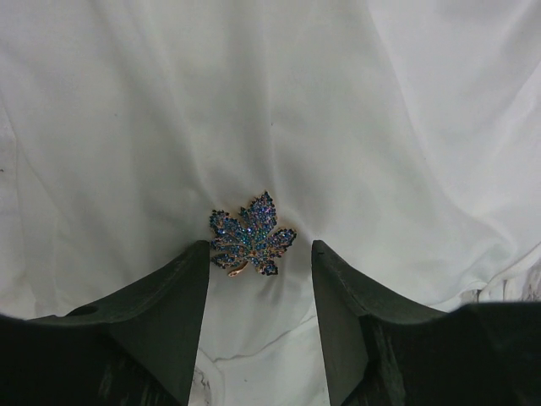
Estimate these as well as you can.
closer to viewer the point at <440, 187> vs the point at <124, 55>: The point at <124, 55>.
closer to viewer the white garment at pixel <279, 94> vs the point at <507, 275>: The white garment at pixel <279, 94>.
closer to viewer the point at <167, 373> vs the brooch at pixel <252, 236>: The point at <167, 373>.
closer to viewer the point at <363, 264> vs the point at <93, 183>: The point at <93, 183>.
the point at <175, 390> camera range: 0.098 m.
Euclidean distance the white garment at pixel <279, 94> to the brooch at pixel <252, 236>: 0.063 m.
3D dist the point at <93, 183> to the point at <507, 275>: 0.271 m.
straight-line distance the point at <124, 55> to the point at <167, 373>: 0.106 m.
